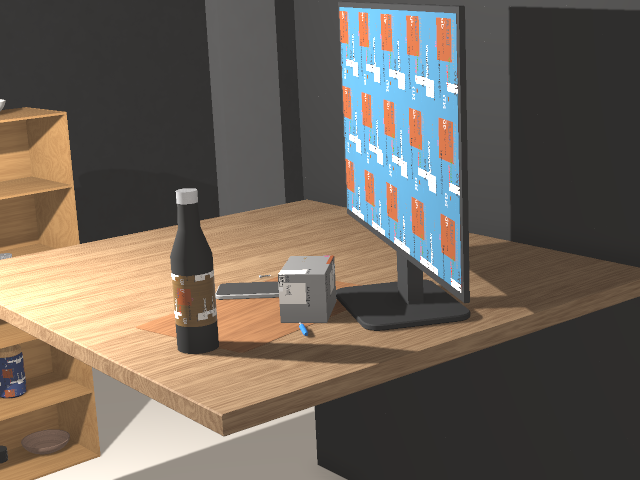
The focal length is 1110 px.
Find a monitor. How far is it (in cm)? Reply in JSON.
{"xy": [407, 157], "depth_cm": 162.1}
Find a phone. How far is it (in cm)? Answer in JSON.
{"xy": [247, 290], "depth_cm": 185.5}
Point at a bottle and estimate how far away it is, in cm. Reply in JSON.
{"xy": [193, 280], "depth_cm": 154.9}
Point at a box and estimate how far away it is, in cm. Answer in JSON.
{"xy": [307, 289], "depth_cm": 167.8}
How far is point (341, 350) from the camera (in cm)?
156.1
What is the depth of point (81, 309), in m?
1.82
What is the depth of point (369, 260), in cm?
204.8
